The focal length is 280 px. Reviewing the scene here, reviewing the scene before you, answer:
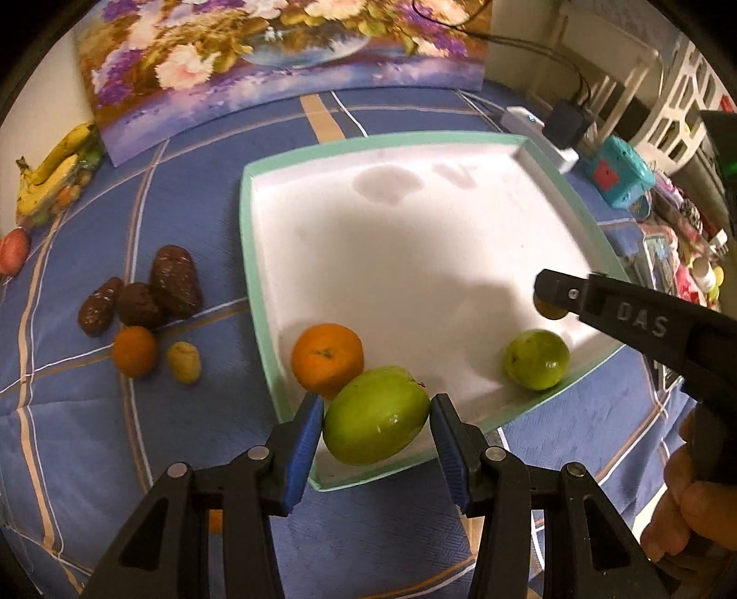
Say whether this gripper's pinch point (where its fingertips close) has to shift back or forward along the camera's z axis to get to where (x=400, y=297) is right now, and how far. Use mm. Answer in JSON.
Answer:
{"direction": "forward", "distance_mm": 53}

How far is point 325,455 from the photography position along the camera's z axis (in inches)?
5.77

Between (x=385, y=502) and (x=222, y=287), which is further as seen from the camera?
(x=222, y=287)

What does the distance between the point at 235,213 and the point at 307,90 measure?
23.7 centimetres

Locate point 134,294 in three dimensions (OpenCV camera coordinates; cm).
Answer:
(-16.8, -2.0, 14.6)

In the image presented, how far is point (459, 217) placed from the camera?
21.1 cm

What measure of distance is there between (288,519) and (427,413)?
106 millimetres

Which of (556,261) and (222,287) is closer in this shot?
(222,287)

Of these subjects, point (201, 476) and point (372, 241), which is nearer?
point (201, 476)

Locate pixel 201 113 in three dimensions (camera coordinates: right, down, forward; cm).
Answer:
(-22.7, -27.9, 24.3)

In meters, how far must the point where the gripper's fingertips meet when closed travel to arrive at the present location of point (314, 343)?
0.039

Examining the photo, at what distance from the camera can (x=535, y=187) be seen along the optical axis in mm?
238

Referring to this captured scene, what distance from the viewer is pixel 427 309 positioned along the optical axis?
0.597ft

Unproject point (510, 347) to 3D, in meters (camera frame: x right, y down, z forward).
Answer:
(0.085, 0.015, 0.159)

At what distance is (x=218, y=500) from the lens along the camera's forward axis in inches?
2.45

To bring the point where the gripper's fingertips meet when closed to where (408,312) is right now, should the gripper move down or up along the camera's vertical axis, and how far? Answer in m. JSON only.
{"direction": "up", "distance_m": 0.042}

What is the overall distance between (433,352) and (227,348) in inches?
5.20

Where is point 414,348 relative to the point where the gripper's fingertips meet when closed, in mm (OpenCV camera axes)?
(26, -20, 43)

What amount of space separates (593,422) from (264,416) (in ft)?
0.789

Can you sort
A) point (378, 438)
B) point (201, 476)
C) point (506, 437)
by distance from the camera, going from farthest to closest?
point (506, 437) → point (378, 438) → point (201, 476)

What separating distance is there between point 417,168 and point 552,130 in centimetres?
21.1

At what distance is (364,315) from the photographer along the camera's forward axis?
17.8 centimetres

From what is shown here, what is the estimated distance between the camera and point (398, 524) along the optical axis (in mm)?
136

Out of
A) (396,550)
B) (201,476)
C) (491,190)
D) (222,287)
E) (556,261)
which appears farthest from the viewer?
(491,190)

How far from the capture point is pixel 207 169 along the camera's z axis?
0.218 m

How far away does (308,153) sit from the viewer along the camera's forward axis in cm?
19.4

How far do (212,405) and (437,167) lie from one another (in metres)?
0.267
